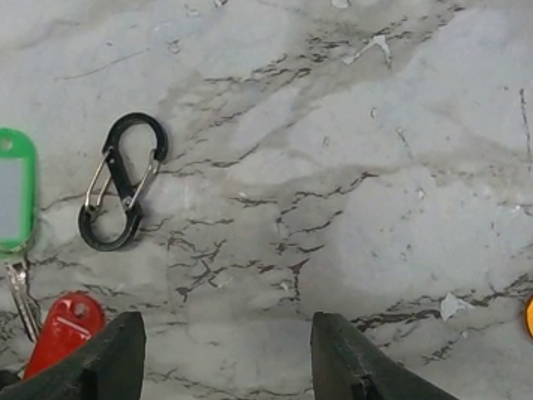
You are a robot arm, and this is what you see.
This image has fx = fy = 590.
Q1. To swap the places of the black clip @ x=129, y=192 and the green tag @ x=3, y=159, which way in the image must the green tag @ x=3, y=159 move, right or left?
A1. Right

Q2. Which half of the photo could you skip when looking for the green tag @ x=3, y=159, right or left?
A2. Right

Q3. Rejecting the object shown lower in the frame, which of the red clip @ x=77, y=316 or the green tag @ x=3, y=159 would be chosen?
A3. The green tag

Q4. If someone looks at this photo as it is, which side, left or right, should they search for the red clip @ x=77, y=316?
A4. Left

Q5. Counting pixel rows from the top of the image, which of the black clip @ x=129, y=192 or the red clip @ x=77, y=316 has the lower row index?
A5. The black clip

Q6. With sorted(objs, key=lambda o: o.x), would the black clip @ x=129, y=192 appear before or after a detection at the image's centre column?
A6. Before

